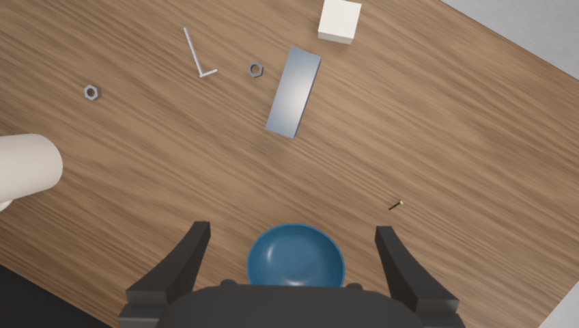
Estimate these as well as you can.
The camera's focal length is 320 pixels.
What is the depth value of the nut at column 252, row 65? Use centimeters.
about 43.4 cm
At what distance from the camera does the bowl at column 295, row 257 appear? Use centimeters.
about 48.2 cm
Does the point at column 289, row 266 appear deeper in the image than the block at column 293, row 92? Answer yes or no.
yes
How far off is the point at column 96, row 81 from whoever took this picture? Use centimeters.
about 46.6 cm
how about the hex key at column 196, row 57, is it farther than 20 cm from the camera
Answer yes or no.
yes
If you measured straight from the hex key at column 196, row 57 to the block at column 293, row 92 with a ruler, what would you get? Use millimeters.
about 154 mm
